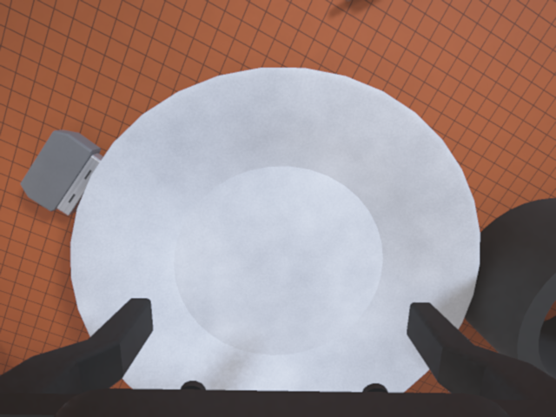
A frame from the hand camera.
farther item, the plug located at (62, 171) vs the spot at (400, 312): the spot at (400, 312)
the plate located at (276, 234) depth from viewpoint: 17.0 cm
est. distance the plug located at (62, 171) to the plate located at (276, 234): 10.8 cm
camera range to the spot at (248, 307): 18.2 cm
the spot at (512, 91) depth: 15.9 cm
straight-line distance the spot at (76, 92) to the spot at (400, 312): 20.4 cm
